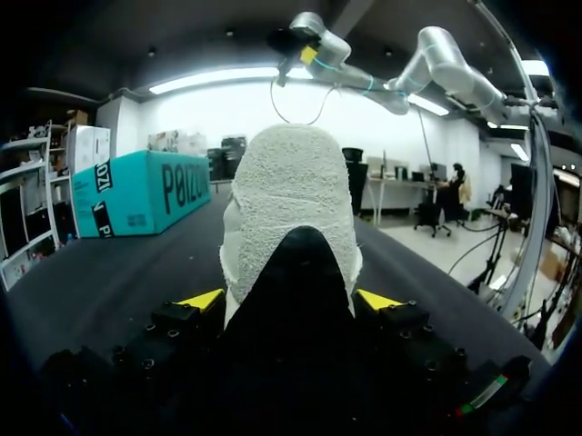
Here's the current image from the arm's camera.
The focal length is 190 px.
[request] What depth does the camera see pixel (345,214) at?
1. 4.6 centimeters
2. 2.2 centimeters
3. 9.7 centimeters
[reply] 3
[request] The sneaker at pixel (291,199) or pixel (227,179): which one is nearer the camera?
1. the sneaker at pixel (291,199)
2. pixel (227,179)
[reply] 1
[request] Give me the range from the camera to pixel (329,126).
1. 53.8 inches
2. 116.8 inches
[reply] 2
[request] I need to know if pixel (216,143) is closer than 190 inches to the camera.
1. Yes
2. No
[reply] 1
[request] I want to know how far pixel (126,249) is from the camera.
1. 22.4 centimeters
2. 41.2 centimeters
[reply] 1
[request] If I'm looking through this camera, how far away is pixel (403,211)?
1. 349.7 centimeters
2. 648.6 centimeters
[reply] 1
